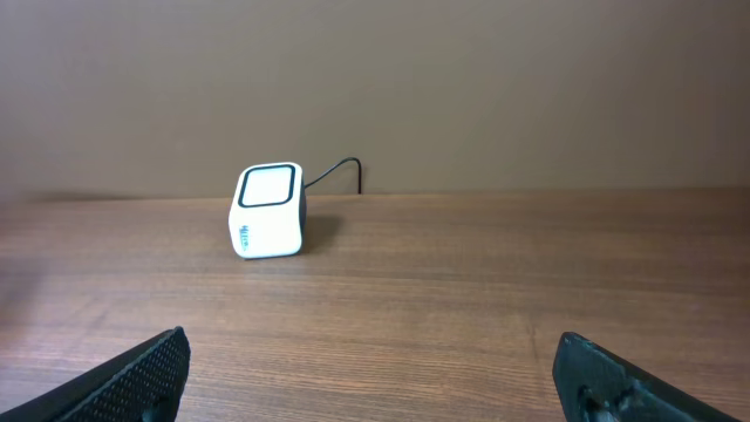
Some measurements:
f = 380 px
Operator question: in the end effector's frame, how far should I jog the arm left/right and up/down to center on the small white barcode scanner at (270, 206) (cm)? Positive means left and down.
[13.0, 12.3]

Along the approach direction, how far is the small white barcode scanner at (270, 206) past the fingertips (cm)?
36.3

